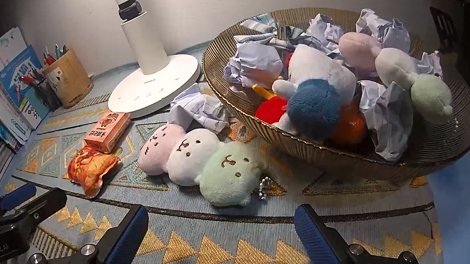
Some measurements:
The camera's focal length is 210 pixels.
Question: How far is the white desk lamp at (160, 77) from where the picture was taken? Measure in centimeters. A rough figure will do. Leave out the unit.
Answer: 30

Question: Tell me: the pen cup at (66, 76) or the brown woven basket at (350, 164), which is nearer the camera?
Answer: brown woven basket

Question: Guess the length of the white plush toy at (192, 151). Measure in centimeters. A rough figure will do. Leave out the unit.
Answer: 5

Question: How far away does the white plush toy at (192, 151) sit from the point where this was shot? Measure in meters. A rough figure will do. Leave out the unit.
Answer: 0.16

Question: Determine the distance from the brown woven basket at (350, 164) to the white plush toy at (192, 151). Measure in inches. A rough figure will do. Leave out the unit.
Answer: 4

